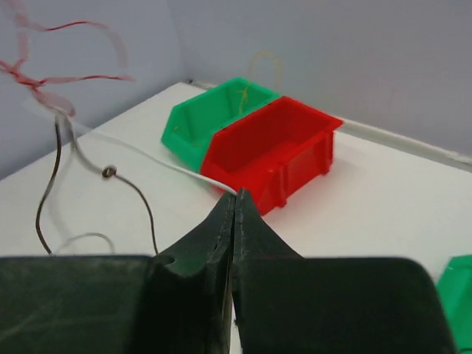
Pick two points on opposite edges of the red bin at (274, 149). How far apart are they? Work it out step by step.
Physical span ≈ 13.9 cm
Edges: (234, 122), (315, 176)
Span in the image = √((315 − 234)² + (176 − 122)²) = 97 px
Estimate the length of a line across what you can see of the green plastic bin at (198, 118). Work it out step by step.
Physical span ≈ 18.1 cm
Edges: (173, 151), (249, 81)
Span in the image = √((249 − 173)² + (151 − 81)²) = 103 px
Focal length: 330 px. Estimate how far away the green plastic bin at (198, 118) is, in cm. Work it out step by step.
Depth = focal length × physical span ÷ span in the image = 330 × 18.1 ÷ 103 = 58.0 cm
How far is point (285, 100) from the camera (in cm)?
51.4
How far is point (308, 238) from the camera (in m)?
0.401
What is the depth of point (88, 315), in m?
0.031
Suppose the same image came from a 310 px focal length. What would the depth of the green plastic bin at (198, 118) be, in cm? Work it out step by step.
Depth = focal length × physical span ÷ span in the image = 310 × 18.1 ÷ 103 = 54.5 cm
